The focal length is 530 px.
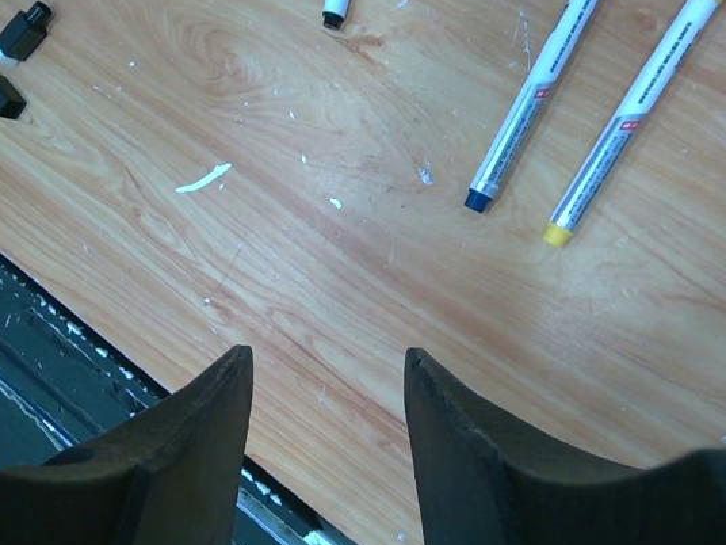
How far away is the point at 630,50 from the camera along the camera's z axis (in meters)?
0.21

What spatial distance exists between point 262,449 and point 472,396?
19.1 cm

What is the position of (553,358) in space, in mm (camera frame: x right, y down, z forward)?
(81, 37, 228)

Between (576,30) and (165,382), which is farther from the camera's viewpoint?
(165,382)

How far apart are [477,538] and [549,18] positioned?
207 mm

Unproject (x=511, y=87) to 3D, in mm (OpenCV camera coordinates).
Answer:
(61, -76, 223)

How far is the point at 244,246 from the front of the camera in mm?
261

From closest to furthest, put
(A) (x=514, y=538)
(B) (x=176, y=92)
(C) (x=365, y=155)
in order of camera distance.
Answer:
(A) (x=514, y=538)
(C) (x=365, y=155)
(B) (x=176, y=92)

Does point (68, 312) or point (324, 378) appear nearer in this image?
point (324, 378)

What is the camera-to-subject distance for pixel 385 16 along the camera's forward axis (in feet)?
0.77

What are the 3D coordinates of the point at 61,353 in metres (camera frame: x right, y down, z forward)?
(-0.179, 0.048, 0.300)

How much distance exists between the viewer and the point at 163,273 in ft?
0.90

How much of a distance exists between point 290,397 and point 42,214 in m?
0.18

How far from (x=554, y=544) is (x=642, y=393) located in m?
0.19

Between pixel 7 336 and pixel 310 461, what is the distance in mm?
206

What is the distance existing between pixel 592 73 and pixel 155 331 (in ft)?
0.79

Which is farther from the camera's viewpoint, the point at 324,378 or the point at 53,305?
the point at 53,305

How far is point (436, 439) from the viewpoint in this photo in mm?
103

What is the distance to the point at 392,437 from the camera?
250mm

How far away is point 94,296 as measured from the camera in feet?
0.95

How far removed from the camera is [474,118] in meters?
0.23

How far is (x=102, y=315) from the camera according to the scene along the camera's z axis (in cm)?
28.9

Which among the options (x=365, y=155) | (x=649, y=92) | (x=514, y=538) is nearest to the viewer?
(x=514, y=538)
